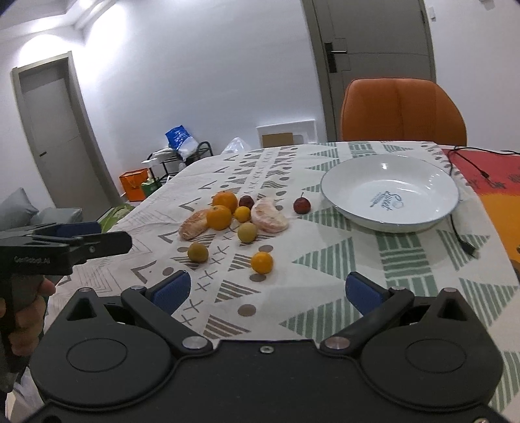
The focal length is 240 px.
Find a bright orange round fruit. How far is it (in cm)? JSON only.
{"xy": [262, 262], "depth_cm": 26.4}
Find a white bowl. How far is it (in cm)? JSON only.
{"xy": [385, 193], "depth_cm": 34.5}
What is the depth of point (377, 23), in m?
1.137
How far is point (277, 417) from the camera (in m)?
0.034
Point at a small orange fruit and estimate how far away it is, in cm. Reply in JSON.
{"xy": [219, 216], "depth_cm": 35.5}
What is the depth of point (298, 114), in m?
1.710
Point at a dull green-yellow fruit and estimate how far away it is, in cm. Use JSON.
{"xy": [197, 252], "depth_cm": 30.3}
